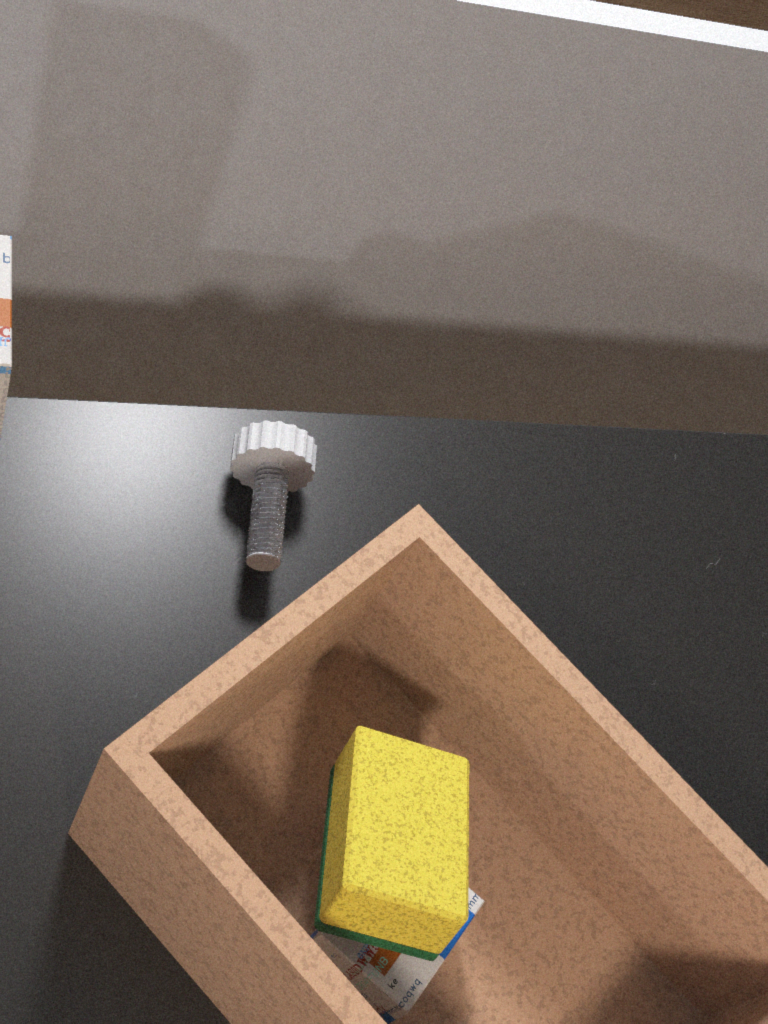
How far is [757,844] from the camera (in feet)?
2.55

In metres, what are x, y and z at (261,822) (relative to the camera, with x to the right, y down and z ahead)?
(-0.062, 0.157, 0.687)

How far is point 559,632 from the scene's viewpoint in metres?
0.81

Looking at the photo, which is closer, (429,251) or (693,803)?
(693,803)

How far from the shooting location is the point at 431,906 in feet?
1.94

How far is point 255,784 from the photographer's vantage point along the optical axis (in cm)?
69.6

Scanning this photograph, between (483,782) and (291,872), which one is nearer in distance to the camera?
(291,872)

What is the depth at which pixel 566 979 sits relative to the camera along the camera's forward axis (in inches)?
27.46

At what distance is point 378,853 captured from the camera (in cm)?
60.0

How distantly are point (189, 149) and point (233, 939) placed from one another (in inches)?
20.45

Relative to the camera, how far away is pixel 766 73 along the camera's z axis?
2.941ft

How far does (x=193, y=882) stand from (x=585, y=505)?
39.0 cm

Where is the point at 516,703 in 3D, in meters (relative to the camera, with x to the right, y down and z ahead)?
(0.066, 0.096, 0.678)

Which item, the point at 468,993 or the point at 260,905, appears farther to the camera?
the point at 468,993

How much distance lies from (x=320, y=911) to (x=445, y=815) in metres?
0.07

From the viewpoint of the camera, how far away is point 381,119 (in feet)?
2.89

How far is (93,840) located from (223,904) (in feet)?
0.34

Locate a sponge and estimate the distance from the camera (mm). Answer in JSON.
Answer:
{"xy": [395, 846], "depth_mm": 606}
